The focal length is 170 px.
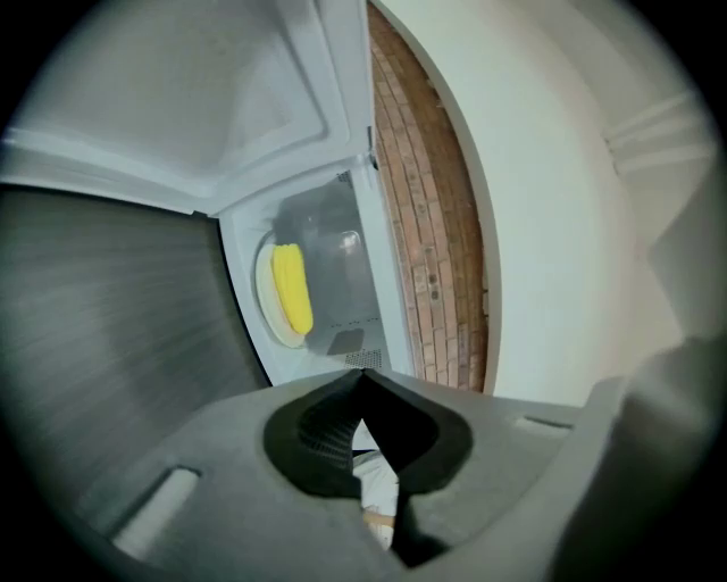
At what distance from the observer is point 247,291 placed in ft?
0.729

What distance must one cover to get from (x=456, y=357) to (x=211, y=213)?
0.947m

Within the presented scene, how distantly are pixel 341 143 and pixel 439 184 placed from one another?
61.2 cm

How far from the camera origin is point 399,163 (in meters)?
0.580

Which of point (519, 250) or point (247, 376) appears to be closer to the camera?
point (247, 376)

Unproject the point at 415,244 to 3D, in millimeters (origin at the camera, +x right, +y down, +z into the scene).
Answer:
(200, -173, 639)

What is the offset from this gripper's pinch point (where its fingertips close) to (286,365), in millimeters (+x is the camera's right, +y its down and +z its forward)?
(-136, 73, 148)

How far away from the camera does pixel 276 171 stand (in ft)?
0.511

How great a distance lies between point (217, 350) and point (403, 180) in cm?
74.5

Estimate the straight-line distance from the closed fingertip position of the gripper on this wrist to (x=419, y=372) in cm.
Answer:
77.4

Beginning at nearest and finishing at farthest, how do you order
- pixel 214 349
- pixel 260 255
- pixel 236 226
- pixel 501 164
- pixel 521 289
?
pixel 214 349
pixel 236 226
pixel 260 255
pixel 501 164
pixel 521 289

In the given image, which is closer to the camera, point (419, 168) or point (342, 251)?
point (342, 251)

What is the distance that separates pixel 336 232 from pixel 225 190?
315 millimetres

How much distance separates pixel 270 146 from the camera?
0.388 ft

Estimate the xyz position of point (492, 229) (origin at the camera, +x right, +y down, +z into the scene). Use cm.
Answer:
(45.5, -21.4, 50.5)

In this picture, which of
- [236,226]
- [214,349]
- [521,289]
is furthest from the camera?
[521,289]

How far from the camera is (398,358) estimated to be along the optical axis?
8.79 inches

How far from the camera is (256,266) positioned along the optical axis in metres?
0.235

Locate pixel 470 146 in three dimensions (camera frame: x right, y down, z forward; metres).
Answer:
(0.391, -0.525, 0.455)

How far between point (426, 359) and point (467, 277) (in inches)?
16.10

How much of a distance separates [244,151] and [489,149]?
2.427ft

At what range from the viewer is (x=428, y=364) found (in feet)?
2.425

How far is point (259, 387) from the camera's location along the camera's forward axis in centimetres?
24.0

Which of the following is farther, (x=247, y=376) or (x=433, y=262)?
(x=433, y=262)

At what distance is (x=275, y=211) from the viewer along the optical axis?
0.911ft

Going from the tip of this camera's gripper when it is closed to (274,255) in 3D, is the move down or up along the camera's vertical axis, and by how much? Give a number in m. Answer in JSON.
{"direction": "up", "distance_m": 0.109}

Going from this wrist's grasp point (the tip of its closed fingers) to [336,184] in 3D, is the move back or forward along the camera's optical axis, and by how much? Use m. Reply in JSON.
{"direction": "forward", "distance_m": 0.090}
